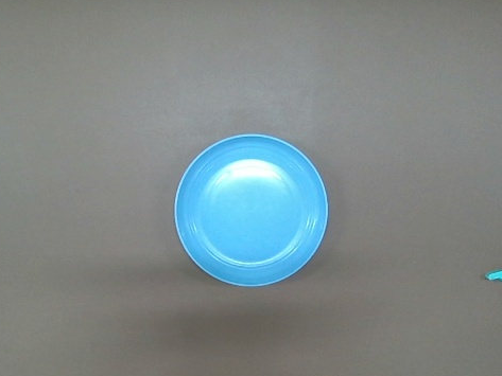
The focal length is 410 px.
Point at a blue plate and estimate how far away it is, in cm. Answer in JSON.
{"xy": [251, 201], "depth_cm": 54.8}
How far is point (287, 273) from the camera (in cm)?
54.0
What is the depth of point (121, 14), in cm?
52.2
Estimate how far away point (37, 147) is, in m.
0.547
